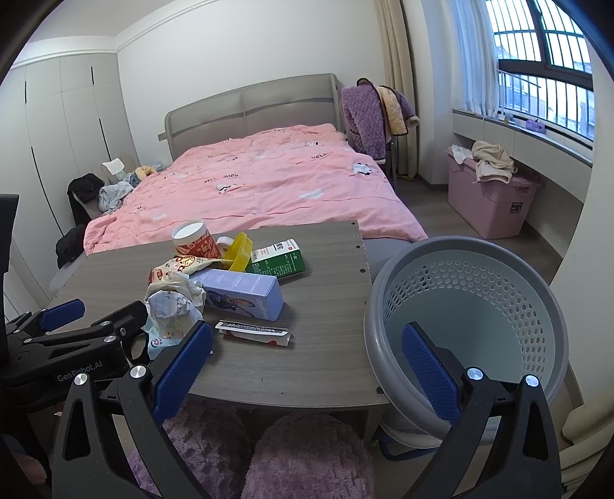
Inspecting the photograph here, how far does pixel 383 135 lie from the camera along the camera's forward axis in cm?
130.3

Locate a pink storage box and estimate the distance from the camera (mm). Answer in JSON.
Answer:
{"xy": [487, 207], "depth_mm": 1136}

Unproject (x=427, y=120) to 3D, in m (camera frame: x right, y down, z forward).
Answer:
(1.047, -1.193, 1.609)

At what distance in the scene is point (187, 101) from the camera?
1947 mm

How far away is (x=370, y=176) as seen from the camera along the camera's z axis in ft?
2.904

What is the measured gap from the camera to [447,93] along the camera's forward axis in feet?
4.348

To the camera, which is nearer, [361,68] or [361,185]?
[361,185]

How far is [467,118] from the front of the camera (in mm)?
1251

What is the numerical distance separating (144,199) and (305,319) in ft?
4.528

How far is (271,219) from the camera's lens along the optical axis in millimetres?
645

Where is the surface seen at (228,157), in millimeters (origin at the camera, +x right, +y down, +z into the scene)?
(-593, -753, 1604)

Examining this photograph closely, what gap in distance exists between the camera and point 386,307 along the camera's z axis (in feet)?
0.825

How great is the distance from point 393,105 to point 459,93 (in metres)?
0.803

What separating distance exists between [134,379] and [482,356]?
0.451m

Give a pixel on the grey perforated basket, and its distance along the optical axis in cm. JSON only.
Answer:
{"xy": [499, 291], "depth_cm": 26.3}

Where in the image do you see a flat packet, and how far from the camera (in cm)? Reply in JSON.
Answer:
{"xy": [252, 332], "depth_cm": 23.3}

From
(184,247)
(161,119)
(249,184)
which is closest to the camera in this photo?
(184,247)

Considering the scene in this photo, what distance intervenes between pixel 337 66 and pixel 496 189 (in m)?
1.872

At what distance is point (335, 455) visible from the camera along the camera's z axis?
21.2cm

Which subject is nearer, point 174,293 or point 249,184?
point 174,293
